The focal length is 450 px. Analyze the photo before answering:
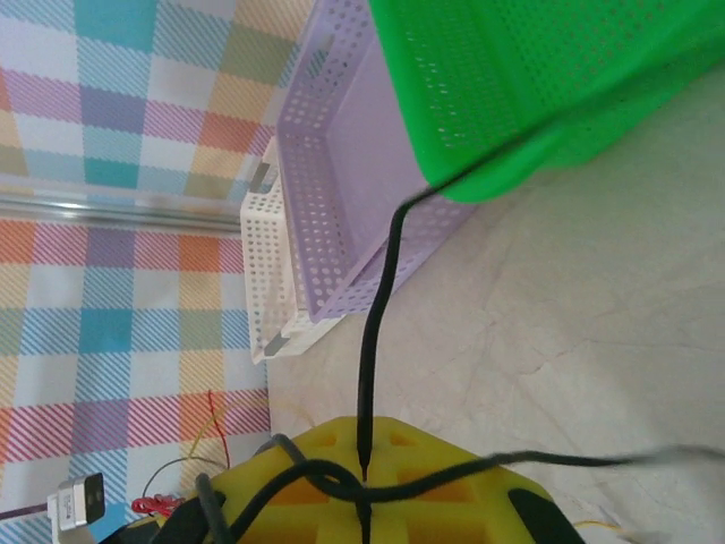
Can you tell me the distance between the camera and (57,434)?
75.0 centimetres

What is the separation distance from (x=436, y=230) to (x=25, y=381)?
76.7 cm

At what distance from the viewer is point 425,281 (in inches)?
17.91

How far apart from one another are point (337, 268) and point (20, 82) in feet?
1.69

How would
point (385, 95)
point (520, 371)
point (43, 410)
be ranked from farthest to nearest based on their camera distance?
point (43, 410) > point (385, 95) > point (520, 371)

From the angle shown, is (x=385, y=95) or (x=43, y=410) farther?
(x=43, y=410)

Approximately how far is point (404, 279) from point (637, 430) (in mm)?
257

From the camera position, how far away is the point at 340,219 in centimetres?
60.0

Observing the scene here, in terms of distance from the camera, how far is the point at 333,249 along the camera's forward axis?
56.6 cm

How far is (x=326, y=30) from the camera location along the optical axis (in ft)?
1.79

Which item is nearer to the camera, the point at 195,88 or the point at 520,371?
the point at 520,371

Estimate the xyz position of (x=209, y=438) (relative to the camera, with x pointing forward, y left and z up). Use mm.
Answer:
(858, 287, -318)

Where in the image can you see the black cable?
(389, 272)

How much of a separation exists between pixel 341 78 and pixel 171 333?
0.60 m

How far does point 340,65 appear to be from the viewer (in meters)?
0.59

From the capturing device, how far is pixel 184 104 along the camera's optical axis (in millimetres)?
690

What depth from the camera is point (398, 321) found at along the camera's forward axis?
49.6 centimetres

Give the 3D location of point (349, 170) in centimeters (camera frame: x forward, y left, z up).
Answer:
(60.8, 1.1, 14.1)
